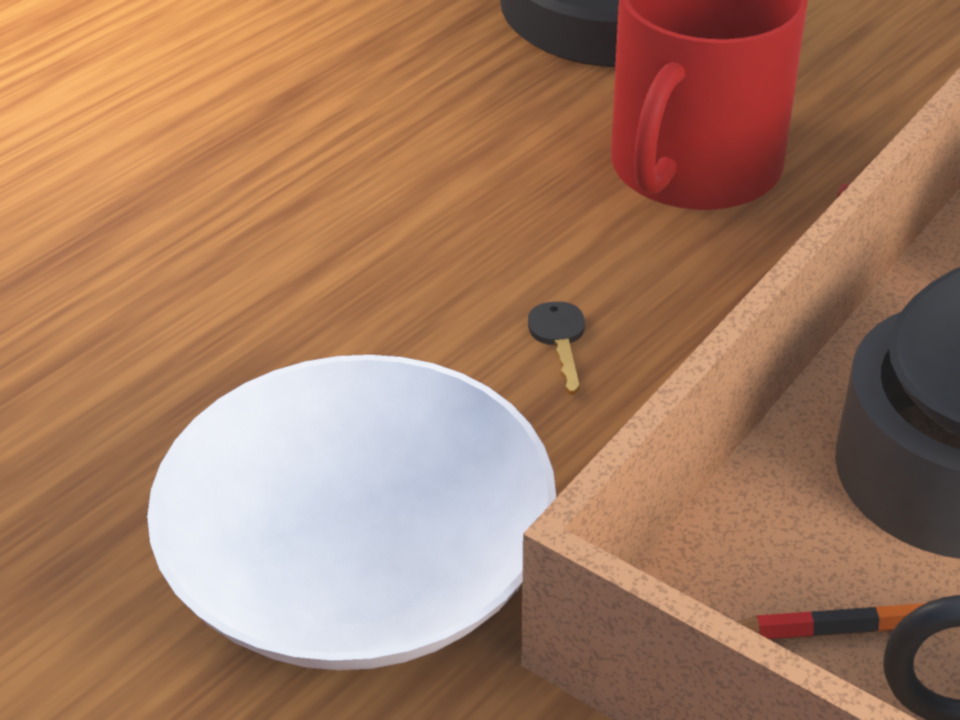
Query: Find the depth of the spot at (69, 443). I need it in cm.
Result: 68.2
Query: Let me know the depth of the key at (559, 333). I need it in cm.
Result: 72.3
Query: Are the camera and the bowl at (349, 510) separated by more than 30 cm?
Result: yes
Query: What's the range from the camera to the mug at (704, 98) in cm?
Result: 74.9
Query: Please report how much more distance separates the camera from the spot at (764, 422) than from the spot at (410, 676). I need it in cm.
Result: 8.9
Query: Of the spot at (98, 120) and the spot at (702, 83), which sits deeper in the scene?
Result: spot at (98, 120)
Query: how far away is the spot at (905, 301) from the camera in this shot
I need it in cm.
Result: 73.7
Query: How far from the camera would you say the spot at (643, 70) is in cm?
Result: 75.7
